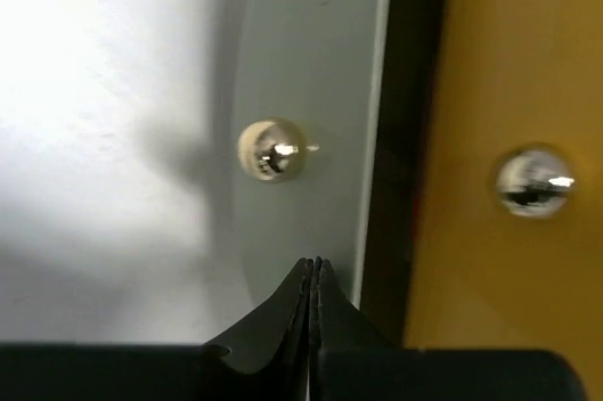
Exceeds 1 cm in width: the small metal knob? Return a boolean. true
